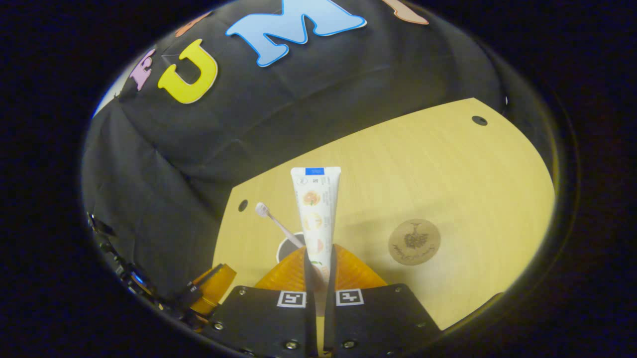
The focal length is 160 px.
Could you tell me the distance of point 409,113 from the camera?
443 millimetres

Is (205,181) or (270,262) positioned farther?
(205,181)

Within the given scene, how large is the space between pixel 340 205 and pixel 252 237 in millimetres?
290

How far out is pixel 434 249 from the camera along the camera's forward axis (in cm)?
19.6

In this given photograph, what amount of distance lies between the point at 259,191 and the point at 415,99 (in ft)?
2.22

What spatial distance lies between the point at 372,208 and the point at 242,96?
0.55 meters

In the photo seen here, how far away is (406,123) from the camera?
0.42 m

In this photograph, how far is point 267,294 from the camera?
0.06 m

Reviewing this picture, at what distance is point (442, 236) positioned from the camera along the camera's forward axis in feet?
0.67

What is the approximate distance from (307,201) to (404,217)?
243 mm

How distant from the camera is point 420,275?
0.600 feet

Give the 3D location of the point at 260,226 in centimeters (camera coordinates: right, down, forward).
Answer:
(-17.7, 14.9, 44.3)

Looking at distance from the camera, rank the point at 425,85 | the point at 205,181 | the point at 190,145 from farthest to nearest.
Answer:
the point at 205,181, the point at 190,145, the point at 425,85

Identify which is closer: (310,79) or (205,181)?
(310,79)

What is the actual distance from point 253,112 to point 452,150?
620 mm

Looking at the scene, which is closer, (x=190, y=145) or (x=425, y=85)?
(x=425, y=85)

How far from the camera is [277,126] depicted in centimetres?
52.4

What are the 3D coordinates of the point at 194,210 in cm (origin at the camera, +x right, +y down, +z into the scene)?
(-73.5, 18.1, 71.3)

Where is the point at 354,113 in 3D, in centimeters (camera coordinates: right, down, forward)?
(11.7, -26.2, 47.2)

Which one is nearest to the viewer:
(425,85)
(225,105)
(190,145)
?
(425,85)

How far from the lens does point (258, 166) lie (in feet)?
2.14

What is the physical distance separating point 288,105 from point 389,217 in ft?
1.56

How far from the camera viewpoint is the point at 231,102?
1.399 feet
